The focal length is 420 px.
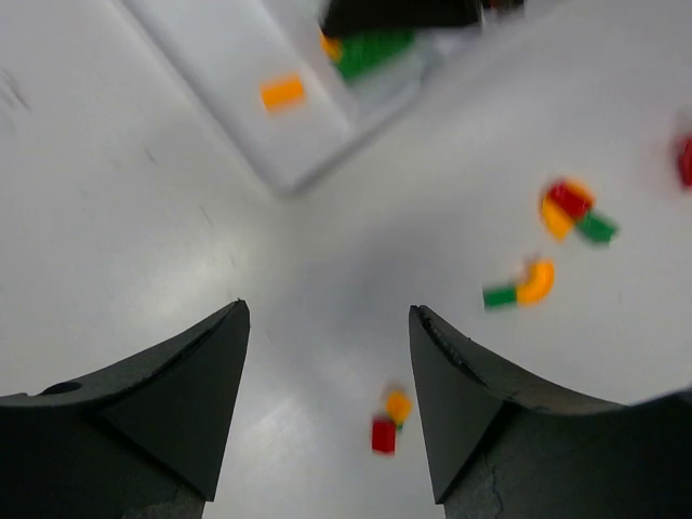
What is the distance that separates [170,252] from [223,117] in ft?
0.354

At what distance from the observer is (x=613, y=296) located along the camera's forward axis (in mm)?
368

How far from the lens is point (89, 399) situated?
0.213 feet

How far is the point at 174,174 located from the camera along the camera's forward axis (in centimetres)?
31.1

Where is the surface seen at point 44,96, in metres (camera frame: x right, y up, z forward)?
(-0.213, 0.118, 0.297)

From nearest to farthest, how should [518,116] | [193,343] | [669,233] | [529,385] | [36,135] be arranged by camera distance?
1. [529,385]
2. [193,343]
3. [36,135]
4. [518,116]
5. [669,233]

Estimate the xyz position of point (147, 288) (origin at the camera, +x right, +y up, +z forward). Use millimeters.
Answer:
(-145, -19, 310)

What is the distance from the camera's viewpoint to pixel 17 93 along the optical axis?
295 mm

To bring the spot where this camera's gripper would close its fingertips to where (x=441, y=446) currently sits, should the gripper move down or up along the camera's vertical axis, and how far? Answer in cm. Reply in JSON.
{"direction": "down", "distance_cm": 2.9}

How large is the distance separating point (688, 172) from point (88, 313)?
510 mm

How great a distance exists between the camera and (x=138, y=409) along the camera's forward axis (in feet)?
0.230

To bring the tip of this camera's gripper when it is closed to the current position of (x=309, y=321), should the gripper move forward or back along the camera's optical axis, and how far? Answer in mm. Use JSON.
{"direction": "forward", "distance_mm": 179}

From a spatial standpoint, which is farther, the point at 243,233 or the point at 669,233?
the point at 669,233

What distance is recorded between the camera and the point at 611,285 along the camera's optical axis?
0.367m

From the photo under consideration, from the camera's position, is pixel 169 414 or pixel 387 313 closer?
pixel 169 414

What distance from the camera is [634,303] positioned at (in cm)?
37.1

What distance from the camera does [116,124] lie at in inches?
12.00

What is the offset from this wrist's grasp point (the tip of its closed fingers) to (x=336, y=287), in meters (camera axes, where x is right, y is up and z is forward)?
(0.000, -0.002, 0.182)

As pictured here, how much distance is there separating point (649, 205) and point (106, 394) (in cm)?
43.9

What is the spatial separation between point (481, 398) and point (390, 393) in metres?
0.273

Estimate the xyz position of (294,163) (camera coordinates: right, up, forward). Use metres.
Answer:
(-0.038, 0.075, 0.323)

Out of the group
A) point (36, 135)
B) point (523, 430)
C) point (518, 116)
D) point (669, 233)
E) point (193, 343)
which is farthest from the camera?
point (669, 233)

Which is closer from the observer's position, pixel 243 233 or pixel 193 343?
pixel 193 343

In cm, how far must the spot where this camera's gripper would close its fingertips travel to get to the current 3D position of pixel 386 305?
19.3

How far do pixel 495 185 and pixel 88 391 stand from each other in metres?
0.337

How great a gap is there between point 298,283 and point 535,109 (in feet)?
0.807

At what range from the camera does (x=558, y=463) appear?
5.4 centimetres
